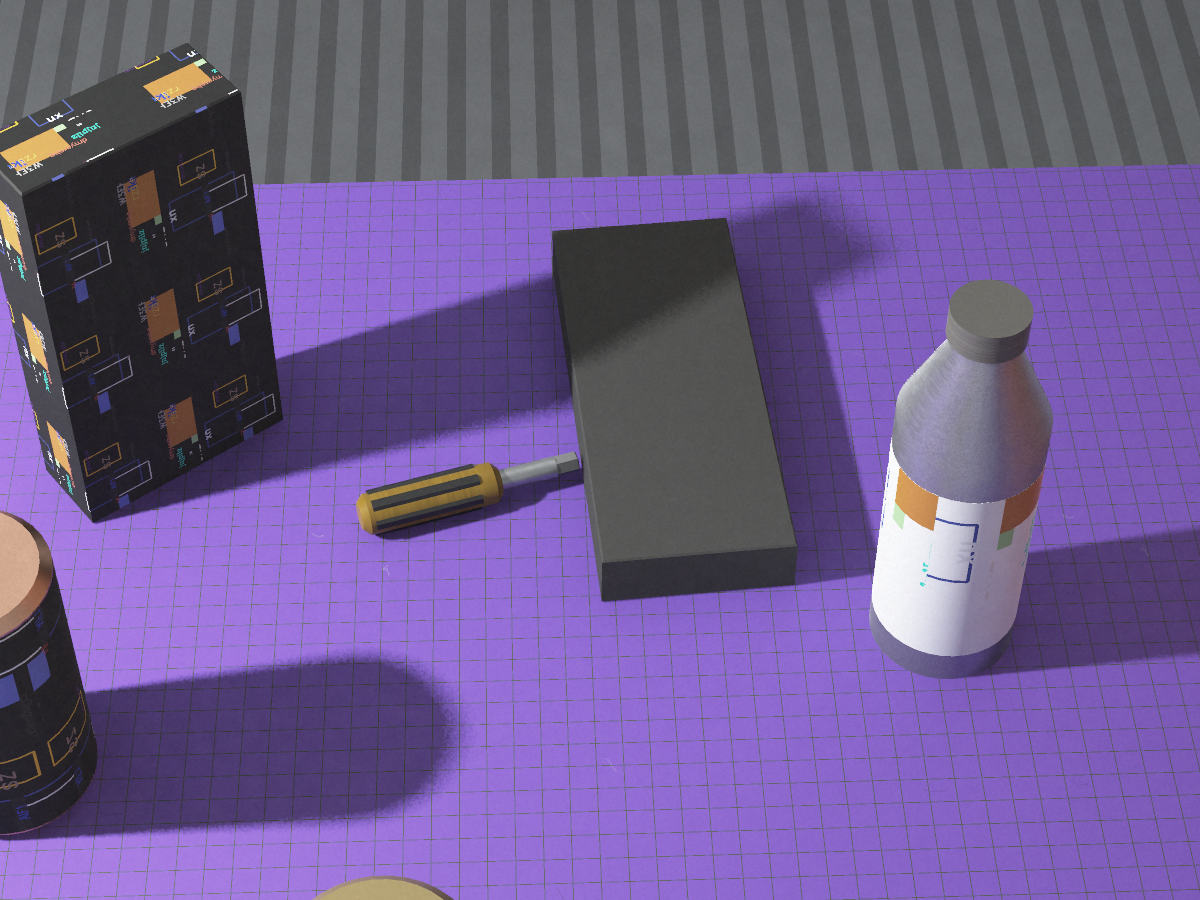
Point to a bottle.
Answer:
(962, 490)

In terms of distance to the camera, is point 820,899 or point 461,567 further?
point 461,567

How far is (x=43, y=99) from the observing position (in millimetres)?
2648

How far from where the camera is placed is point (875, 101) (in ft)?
8.694

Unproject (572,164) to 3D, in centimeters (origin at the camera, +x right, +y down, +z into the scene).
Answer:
(-2.8, -28.8, 258.2)

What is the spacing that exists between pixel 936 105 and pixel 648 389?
5.291 ft

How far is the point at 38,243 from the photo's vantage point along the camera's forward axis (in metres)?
0.966

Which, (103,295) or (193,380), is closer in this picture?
(103,295)

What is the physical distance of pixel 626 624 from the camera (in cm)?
104.8

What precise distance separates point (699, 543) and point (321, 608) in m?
0.158

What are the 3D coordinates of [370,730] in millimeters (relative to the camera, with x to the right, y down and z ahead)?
(-91, 111, 1011)

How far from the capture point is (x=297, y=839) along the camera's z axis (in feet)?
3.204

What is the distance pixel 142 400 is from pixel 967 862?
0.383 metres

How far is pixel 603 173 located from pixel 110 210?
1615 millimetres

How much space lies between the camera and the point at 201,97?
0.984 meters

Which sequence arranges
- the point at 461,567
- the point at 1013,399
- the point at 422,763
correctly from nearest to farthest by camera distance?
1. the point at 1013,399
2. the point at 422,763
3. the point at 461,567

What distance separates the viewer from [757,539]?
1.044 metres

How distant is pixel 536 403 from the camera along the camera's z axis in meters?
1.132
